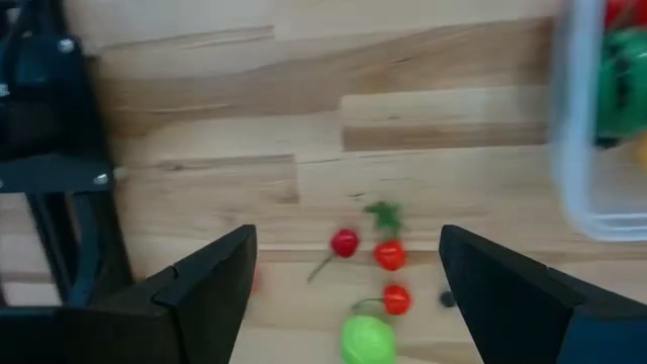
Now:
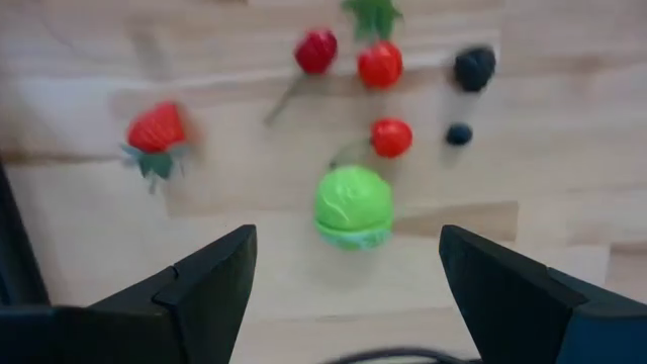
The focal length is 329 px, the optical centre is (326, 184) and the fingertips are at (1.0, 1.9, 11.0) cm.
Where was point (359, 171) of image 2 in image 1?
[372, 324]
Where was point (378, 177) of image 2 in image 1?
[386, 326]
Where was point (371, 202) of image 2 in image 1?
[378, 350]
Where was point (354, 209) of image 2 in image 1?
[366, 356]
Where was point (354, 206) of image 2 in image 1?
[365, 354]
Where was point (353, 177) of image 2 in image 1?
[367, 328]
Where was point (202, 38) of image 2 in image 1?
[268, 222]
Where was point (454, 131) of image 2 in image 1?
[444, 300]
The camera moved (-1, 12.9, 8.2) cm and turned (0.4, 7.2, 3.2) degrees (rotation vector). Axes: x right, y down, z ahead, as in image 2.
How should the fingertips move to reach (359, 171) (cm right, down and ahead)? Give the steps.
In image 1: (372, 324)
Lens distortion: small
With the camera's turn undone = (372, 324) rotated by (-0.4, -7.2, -3.2) degrees = (338, 324)
Parallax in y = 324 - 171 = 153 px
Pixels from centre = 324 - 184 = 140 px
Depth = (focal length * move down - pixels from centre * move ahead) / parallax = (329 * 12.9 - 140 * 8.2) / 153 = (4244.1 - 1148) / 153 = 3096.1 / 153 = 20.2 cm
Right of the camera = (x - centre x) * depth / focal length = (359 - 326) * 20.2 / 329 = 2.0 cm
Down from the camera = (y - centre y) * depth / focal length = (171 - 184) * 20.2 / 329 = -0.8 cm
From the fingertips = (right, down, depth) - fingertips = (2.0, -0.8, 20.2) - (1.0, 1.9, 11.0) = (1.0, -2.7, 9.2) cm
Between the fingers? no
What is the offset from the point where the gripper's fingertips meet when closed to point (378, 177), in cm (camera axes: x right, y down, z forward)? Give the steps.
In image 1: (386, 326)
Lens distortion: small
With the camera's turn undone = (386, 326) rotated by (-0.4, -7.2, -3.2) degrees = (352, 324)
Parallax in y = 324 - 177 = 147 px
Pixels from centre = 324 - 184 = 140 px
Depth = (focal length * move down - pixels from centre * move ahead) / parallax = (329 * 12.9 - 140 * 8.2) / 147 = (4244.1 - 1148) / 147 = 3096.1 / 147 = 21.1 cm
Right of the camera = (x - centre x) * depth / focal length = (378 - 326) * 21.1 / 329 = 3.3 cm
Down from the camera = (y - centre y) * depth / focal length = (177 - 184) * 21.1 / 329 = -0.4 cm
From the fingertips = (right, down, depth) - fingertips = (3.3, -0.4, 21.1) - (1.0, 1.9, 11.0) = (2.3, -2.3, 10.1) cm
Between the fingers? no
